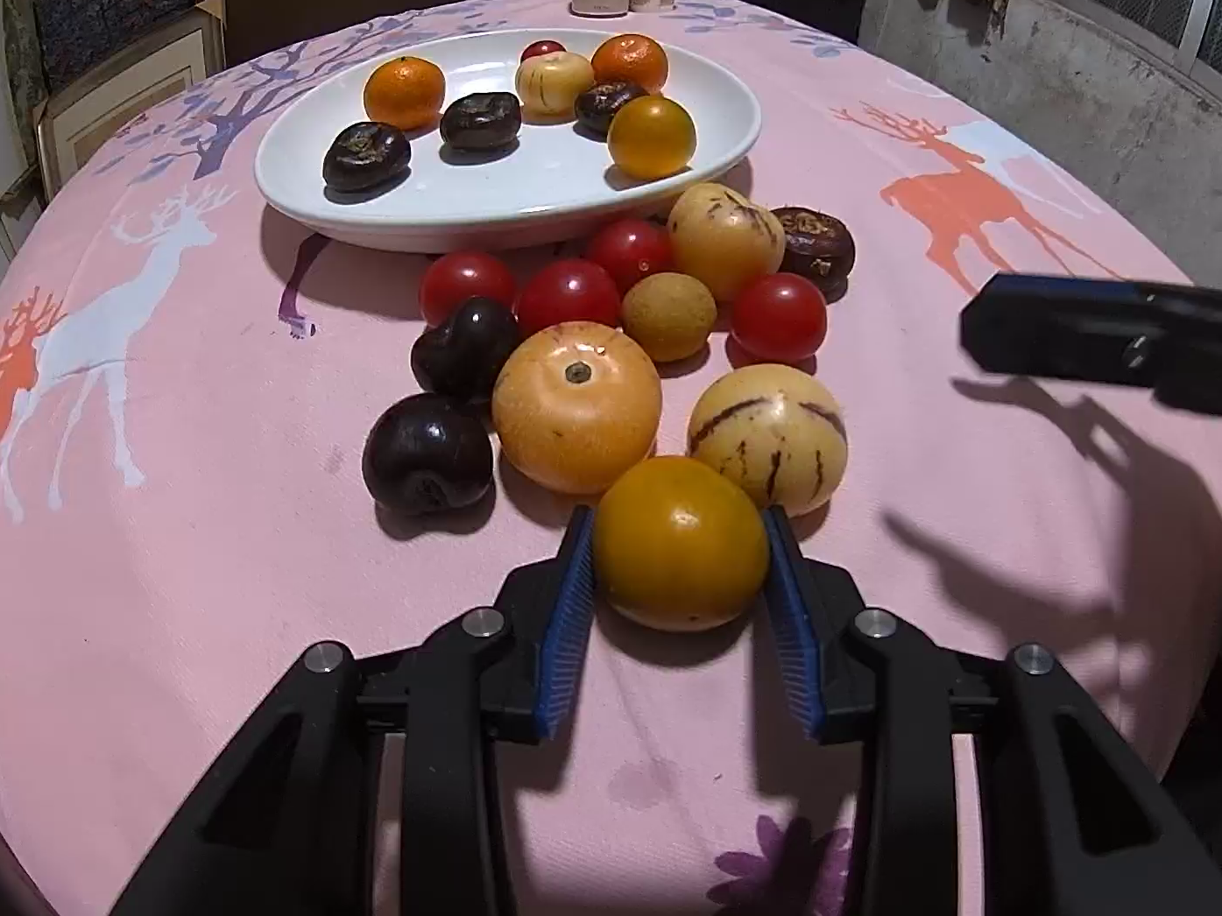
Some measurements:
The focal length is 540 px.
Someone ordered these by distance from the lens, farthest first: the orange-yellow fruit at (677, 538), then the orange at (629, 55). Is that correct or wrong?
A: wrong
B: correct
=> A
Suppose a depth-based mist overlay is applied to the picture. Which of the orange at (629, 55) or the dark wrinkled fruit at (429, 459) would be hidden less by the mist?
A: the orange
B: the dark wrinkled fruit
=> B
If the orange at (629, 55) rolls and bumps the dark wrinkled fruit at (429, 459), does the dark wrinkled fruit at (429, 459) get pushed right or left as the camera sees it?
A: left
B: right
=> A
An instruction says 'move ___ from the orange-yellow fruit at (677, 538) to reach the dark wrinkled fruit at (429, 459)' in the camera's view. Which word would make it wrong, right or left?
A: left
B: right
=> B
